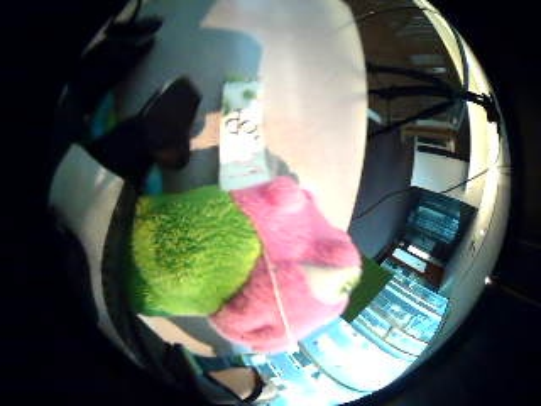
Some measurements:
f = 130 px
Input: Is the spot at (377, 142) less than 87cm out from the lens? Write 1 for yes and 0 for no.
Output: 0
